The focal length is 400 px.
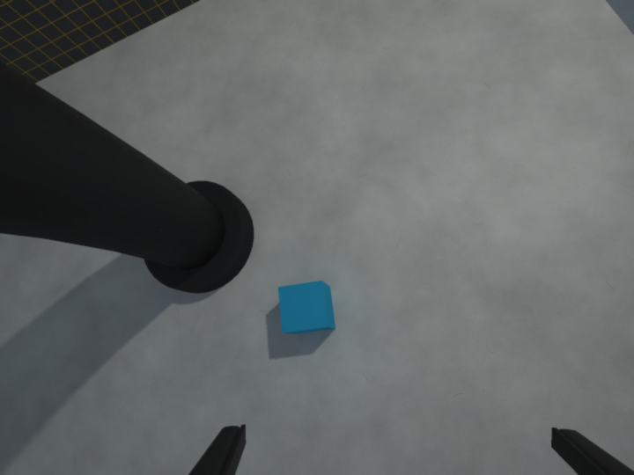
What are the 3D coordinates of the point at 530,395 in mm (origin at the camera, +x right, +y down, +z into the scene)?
(135, 100, 252)

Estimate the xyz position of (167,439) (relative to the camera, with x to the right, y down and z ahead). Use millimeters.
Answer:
(-110, 149, 294)

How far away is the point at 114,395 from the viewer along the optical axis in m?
0.31

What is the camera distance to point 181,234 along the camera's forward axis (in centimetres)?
24.7

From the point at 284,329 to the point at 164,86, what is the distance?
0.27 meters

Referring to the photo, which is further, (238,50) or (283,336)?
(238,50)

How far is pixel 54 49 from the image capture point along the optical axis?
58.2 centimetres

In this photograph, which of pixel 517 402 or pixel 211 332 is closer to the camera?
pixel 517 402

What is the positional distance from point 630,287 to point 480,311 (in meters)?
0.09

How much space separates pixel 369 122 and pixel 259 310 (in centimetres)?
17.4

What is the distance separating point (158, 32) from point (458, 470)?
1.502 feet

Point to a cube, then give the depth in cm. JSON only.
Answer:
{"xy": [305, 308], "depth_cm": 26.5}

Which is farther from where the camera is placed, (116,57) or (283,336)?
(116,57)

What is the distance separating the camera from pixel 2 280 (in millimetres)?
364

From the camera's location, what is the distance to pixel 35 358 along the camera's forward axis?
1.100 feet

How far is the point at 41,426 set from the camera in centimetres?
31.8

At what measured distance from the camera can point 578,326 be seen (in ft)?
0.84

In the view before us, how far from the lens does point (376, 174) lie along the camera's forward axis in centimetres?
31.2
